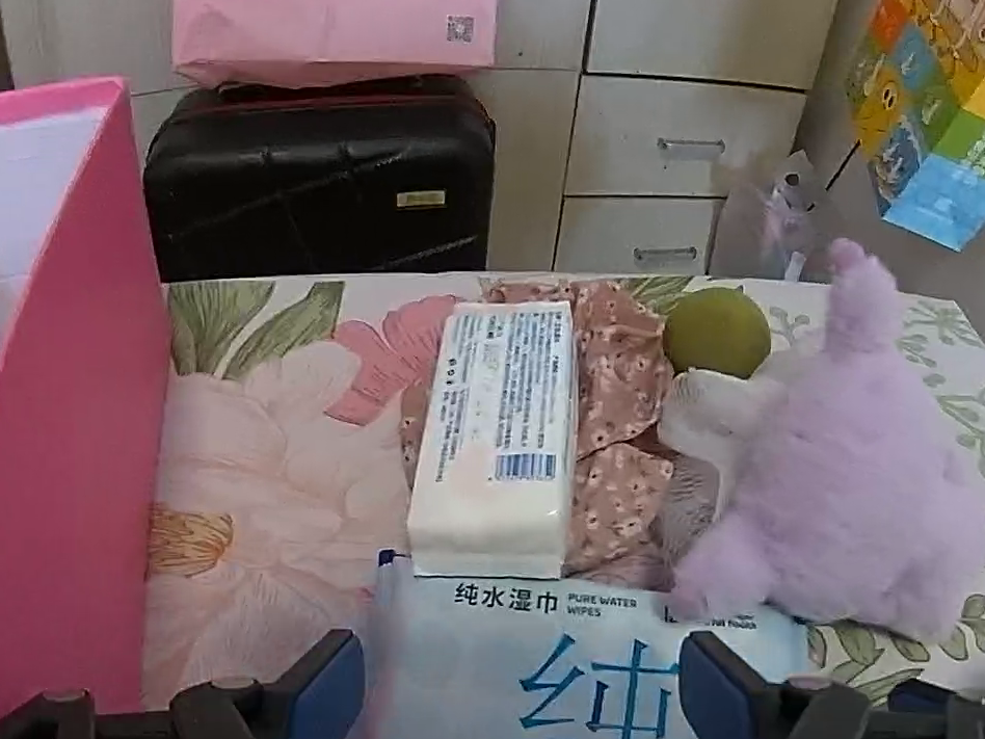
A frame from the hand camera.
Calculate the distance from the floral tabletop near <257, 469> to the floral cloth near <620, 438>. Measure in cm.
11.7cm
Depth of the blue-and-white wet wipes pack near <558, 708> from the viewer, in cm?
18.7cm
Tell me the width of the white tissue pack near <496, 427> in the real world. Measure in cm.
4.2cm
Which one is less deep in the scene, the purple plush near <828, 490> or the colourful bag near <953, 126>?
the purple plush
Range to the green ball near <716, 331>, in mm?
253mm
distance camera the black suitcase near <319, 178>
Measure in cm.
68.4cm
